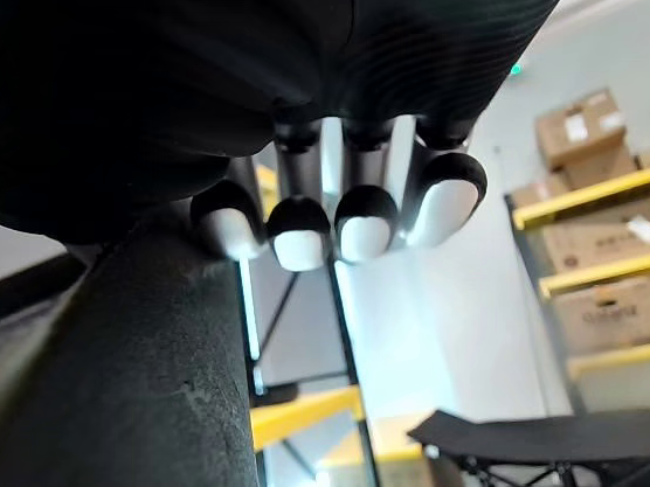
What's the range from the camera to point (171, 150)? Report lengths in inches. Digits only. 2.6
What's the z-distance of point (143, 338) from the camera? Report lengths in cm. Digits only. 5.9
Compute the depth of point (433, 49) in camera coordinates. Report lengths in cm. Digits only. 6.5
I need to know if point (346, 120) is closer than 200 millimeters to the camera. yep
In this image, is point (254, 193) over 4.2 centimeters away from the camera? yep
